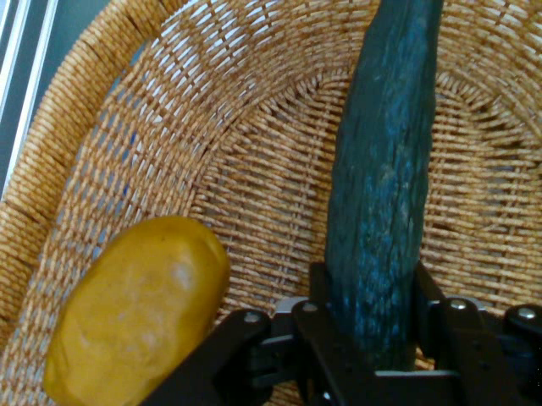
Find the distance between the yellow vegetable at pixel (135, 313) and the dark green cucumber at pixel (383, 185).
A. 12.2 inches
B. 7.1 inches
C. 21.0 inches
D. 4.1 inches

D

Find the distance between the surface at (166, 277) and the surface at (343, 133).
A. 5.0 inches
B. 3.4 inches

B

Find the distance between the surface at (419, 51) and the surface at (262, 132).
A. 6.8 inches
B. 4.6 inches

B

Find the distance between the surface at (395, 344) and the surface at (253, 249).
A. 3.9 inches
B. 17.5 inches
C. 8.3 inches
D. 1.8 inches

A

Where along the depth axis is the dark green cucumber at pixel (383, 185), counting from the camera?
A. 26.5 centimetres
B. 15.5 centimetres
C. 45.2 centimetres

B

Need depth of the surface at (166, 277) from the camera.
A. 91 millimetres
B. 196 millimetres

B

